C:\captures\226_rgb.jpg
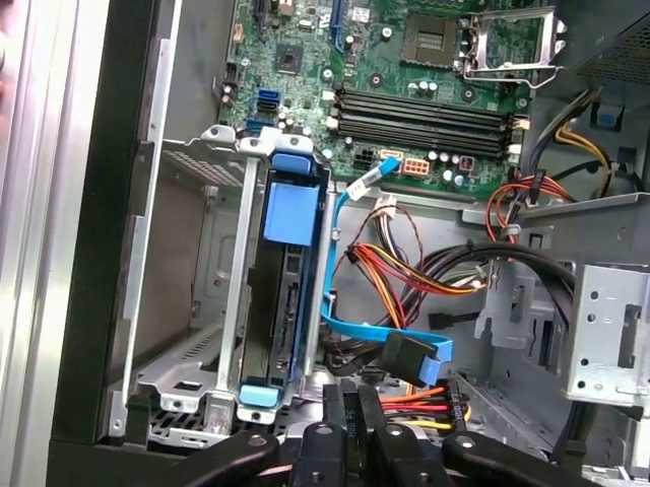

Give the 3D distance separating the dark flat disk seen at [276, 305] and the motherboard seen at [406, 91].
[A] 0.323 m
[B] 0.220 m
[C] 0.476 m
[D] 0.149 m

B

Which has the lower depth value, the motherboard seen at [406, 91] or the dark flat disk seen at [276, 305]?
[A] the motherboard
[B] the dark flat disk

B

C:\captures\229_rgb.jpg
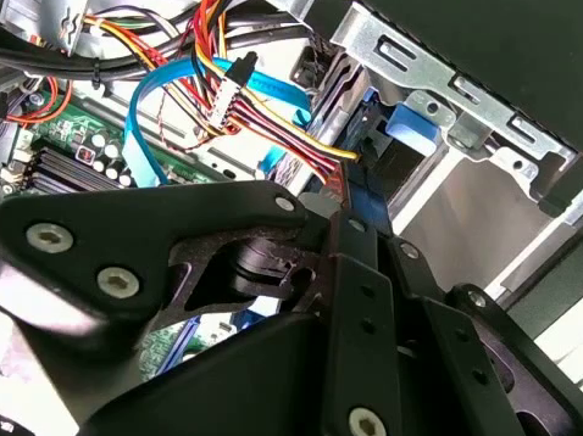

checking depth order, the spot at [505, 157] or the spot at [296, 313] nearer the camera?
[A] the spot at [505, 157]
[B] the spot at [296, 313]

B

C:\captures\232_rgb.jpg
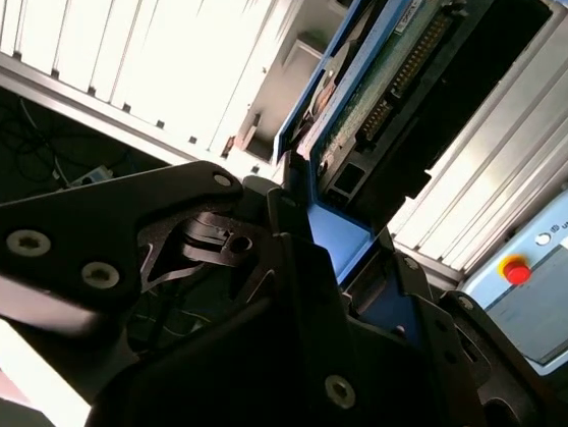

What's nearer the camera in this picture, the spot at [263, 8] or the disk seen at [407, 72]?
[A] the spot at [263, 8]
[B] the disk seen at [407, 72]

B

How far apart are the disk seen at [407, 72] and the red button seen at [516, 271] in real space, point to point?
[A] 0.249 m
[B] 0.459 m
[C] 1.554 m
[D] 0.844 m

B

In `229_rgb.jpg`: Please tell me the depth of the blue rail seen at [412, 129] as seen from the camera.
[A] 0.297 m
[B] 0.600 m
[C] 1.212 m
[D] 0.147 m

D

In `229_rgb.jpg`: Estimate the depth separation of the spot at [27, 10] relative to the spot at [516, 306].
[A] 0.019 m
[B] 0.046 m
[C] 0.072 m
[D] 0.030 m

C

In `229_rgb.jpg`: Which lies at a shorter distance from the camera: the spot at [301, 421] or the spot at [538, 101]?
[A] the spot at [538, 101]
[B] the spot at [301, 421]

B

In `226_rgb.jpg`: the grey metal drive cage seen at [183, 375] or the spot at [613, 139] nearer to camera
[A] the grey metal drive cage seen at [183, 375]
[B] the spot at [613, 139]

A

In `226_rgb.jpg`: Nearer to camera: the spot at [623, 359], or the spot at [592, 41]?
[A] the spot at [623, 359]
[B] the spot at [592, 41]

A

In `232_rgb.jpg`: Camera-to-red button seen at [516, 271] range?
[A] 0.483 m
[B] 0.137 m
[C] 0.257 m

A

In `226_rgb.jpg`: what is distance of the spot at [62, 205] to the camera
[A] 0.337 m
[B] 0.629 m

A

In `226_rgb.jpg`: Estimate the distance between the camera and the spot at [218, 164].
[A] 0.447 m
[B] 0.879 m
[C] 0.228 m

C

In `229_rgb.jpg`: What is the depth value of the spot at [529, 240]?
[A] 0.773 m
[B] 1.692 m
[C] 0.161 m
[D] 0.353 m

C

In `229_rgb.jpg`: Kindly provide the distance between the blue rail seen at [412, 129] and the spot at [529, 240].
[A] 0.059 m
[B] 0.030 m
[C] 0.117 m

A

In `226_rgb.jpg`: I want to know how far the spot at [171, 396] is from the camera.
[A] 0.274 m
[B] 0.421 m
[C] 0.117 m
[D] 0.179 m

D

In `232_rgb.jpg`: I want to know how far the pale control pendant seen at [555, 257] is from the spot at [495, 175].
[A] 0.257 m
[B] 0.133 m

B

